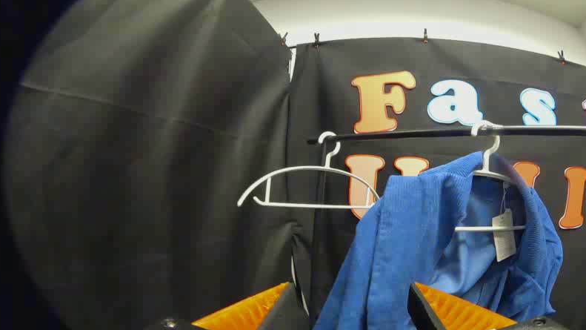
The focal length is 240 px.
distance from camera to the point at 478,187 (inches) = 10.9
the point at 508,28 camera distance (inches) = 25.9
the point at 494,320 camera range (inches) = 2.2
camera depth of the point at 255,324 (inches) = 3.5
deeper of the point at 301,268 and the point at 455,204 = point at 301,268
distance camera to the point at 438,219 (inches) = 9.8
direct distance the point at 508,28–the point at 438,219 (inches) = 53.3
